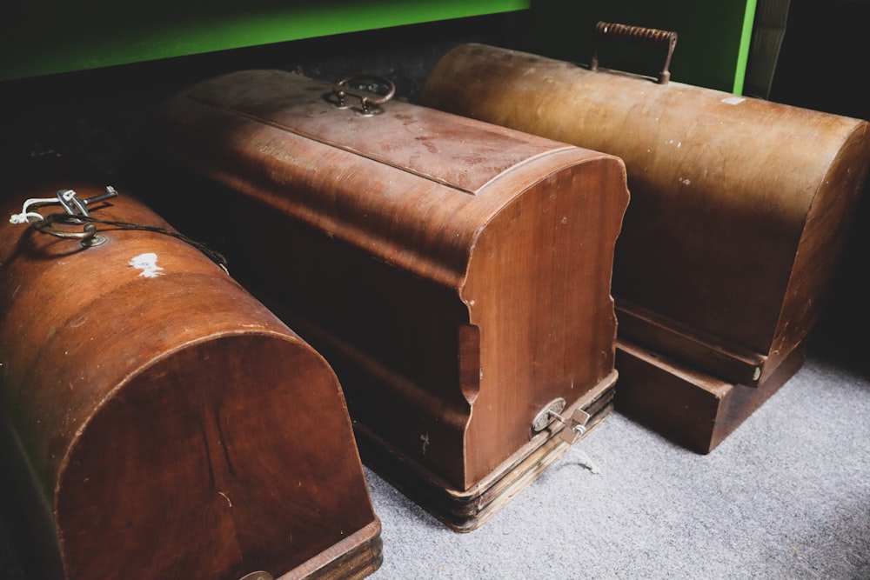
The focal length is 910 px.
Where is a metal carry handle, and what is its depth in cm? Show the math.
Pixel: (636, 38)
Opposite edges: (595, 34), (672, 50)
Apparent span = √((672 - 595)² + (50 - 34)²) = 79 px
True span ≈ 8.9 cm
Distance from the camera = focal length · true span / apparent span = 910 · 8.9 / 79 = 102.5 cm
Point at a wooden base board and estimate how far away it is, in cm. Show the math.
Pixel: (492, 484)
Opposite edges: (398, 490), (612, 409)
Apparent span = √((612 - 398)² + (490 - 409)²) = 229 px
True span ≈ 23.5 cm
Distance from the camera = focal length · true span / apparent span = 910 · 23.5 / 229 = 93.4 cm
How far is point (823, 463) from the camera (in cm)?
97.9
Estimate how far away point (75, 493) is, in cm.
66.2
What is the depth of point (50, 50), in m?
0.90
